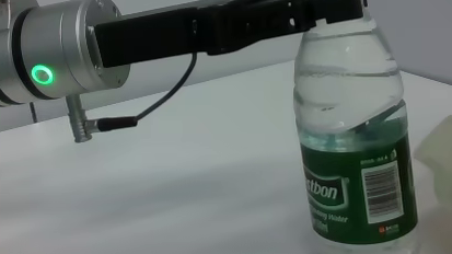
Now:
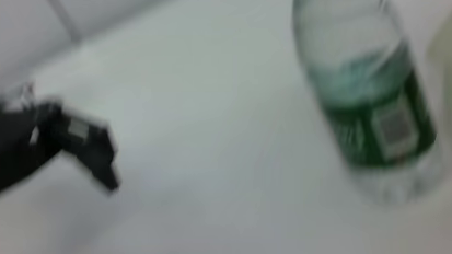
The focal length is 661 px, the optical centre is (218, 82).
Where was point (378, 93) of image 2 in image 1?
[370, 150]
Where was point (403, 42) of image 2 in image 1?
[403, 107]
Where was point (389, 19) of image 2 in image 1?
[394, 82]
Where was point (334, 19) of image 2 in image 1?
[342, 65]
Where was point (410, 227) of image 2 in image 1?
out of view
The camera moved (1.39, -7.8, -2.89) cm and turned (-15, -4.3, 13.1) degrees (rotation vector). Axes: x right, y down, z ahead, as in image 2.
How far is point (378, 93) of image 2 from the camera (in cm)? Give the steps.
Match in image 1: (370, 150)
Lens distortion: small
Without the rotation = (370, 150) rotated by (15, 4.3, -13.1) degrees = (417, -67)
Parallax in y = -67 - 93 = -160 px
Pixels from centre = -67 - 82 = -149 px
Depth = (focal length × move down - pixels from centre × move ahead) / parallax = (661 × (-7.8) - (-149) × (-2.89)) / (-160) = (-5155.8 - 430.61) / (-160) = -5586.41 / (-160) = 34.9 cm
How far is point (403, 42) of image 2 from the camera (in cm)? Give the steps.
Match in image 1: (403, 107)
Lens distortion: small
Without the rotation = (403, 107) rotated by (15, 4.3, -13.1) degrees = (445, -121)
Parallax in y = -121 - 42 = -163 px
Pixels from centre = -121 - 82 = -203 px
Depth = (focal length × move down - pixels from centre × move ahead) / parallax = (661 × (-7.8) - (-203) × (-2.89)) / (-163) = (-5155.8 - 586.67) / (-163) = -5742.47 / (-163) = 35.2 cm
